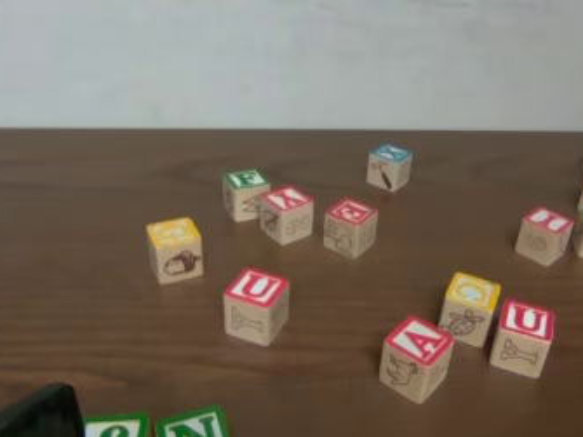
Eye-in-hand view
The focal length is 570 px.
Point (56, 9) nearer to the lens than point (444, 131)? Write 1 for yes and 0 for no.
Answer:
1
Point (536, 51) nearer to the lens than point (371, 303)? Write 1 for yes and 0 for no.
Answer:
0
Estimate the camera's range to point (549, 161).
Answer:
0.575m.
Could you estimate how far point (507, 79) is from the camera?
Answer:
0.610m.
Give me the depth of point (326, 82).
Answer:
0.599m.
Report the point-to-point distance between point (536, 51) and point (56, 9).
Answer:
0.488m.
